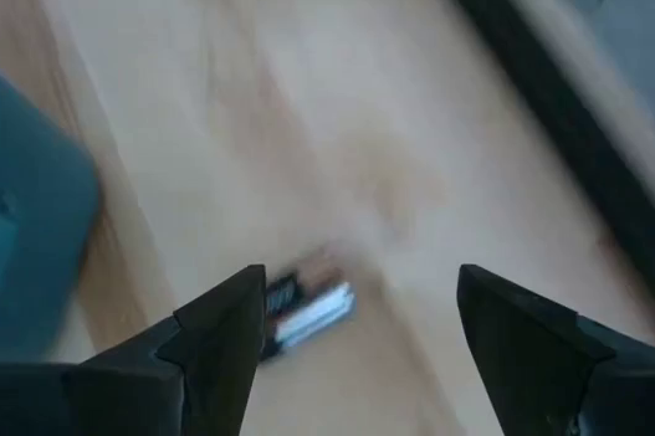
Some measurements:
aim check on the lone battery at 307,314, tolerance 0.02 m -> No
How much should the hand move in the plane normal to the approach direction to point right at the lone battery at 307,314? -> 0.017 m left; 0.042 m down
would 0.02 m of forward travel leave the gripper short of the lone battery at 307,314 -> Yes
